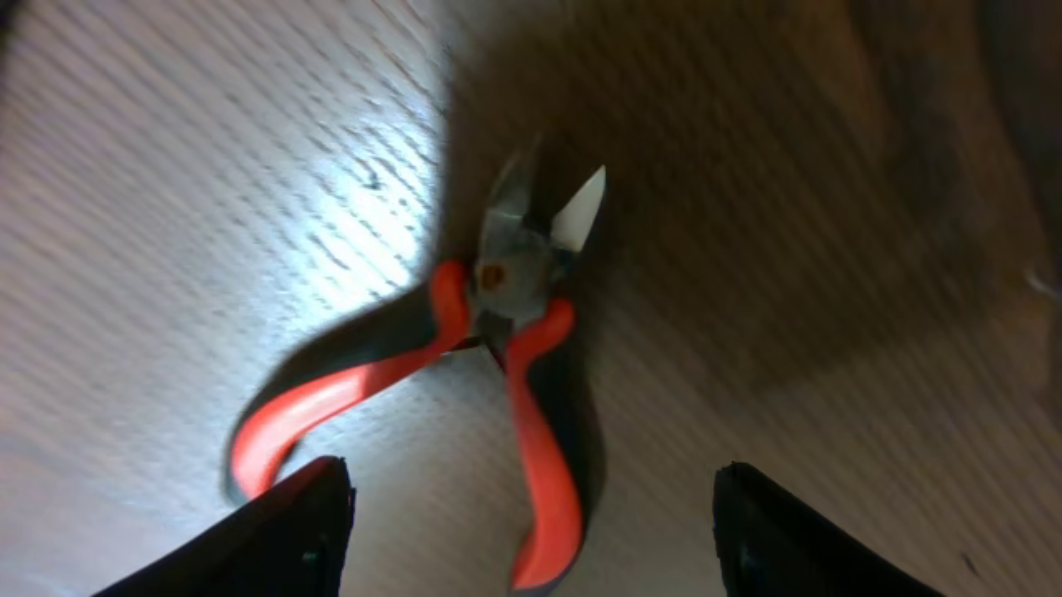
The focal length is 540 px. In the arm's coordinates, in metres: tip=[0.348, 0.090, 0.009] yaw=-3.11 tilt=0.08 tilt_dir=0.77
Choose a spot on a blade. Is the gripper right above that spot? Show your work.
Blade: at (573, 223)
Going straight down, the gripper lands at: (532, 449)
Gap right in the picture ≈ 0.005 m
Gap up in the picture ≈ 0.044 m
Picture right, in the arm's axes = (cos(yaw), sin(yaw)) = (cos(-3.11), sin(-3.11)) = (-1.000, -0.032)
Picture up, in the arm's axes = (-sin(yaw), cos(yaw)) = (0.032, -1.000)
Move = gap right · picture right + gap up · picture up = 0.005 · (-1.000, -0.032) + 0.044 · (0.032, -1.000) = (-0.004, -0.044) m
Goal = tip + move = (0.348, 0.090) + (-0.004, -0.044) = (0.344, 0.046) m
Distance to move = √((-0.004)² + (-0.044)²) = 0.044 m
Lined up (within 0.02 m)? 0.044 ≥ 0.02, so no
